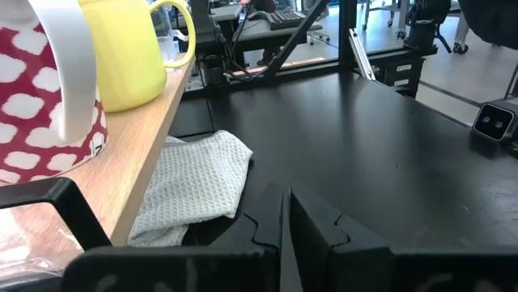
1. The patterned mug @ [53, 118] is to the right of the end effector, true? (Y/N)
N
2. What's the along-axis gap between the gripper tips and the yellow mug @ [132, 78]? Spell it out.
five inches
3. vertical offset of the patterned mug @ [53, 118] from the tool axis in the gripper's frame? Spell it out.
one inch up
